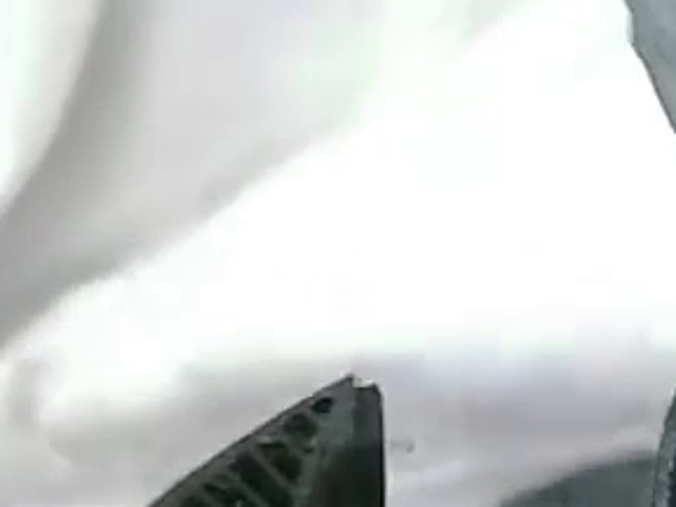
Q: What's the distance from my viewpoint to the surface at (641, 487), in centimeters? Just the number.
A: 16
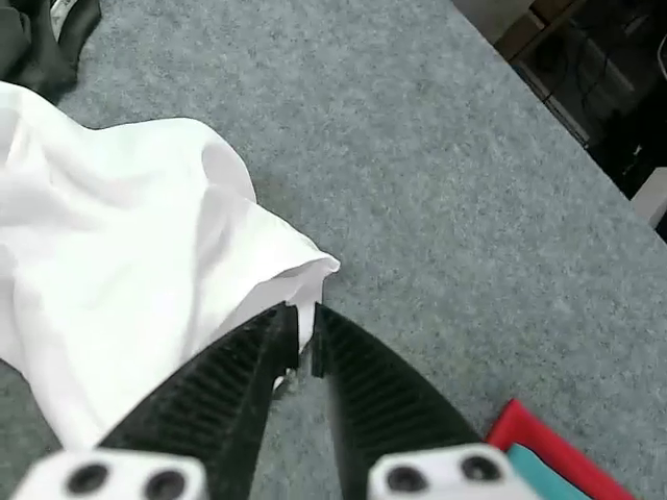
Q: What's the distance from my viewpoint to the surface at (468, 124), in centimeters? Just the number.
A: 34
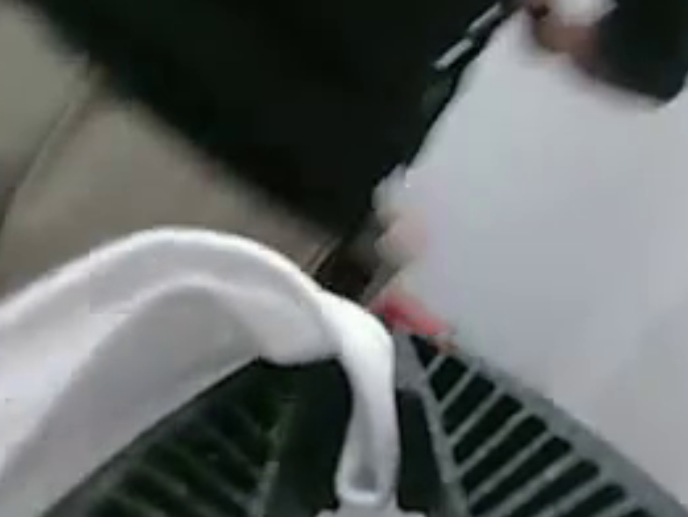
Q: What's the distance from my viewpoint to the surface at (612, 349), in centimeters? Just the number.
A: 156
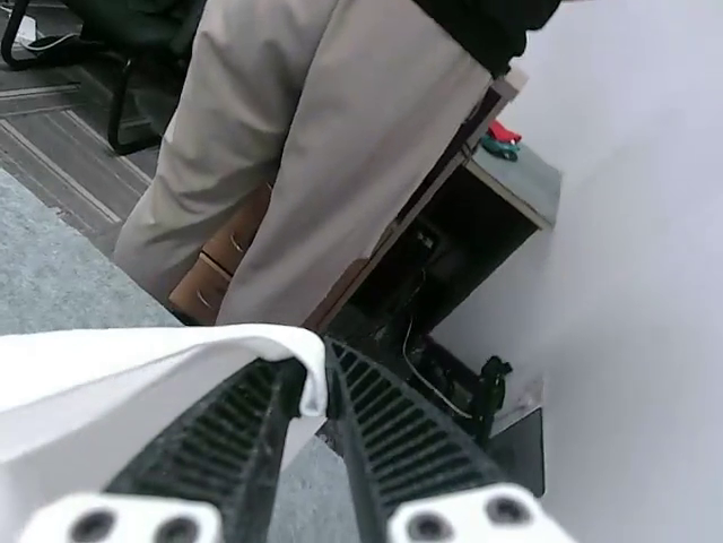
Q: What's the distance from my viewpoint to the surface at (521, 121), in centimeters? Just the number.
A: 138
